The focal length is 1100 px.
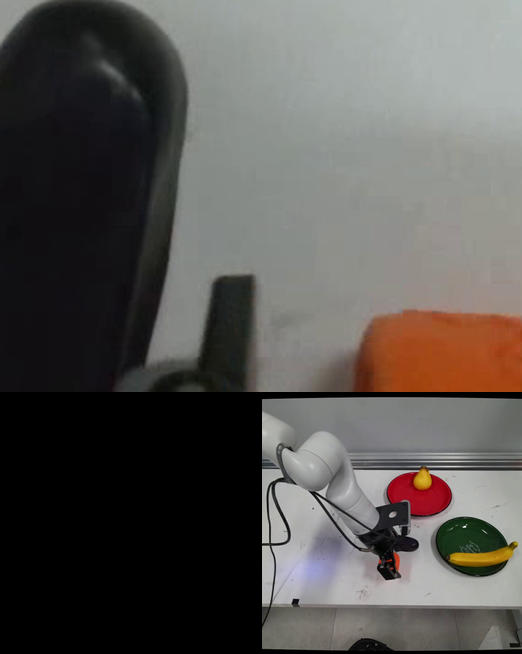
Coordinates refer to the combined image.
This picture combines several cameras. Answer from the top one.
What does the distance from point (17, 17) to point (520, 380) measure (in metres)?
0.13

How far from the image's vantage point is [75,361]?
214mm

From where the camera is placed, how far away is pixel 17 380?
21.5 cm

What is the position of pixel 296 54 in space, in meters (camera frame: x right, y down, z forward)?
(0.007, -0.030, 0.236)

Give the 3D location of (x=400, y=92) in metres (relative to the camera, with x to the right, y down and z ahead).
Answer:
(0.030, -0.022, 0.234)

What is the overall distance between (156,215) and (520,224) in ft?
0.25

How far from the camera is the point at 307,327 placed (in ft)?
0.76

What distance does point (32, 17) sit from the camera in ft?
0.73

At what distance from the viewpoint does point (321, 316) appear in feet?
0.76

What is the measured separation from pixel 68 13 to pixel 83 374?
0.07 meters

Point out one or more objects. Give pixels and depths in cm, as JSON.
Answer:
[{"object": "dark eggplant", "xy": [44, 255], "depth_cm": 21.5}]

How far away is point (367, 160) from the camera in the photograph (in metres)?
0.23

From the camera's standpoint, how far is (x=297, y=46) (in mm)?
236

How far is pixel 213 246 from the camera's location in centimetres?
23.4

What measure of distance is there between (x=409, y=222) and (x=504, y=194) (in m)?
0.02
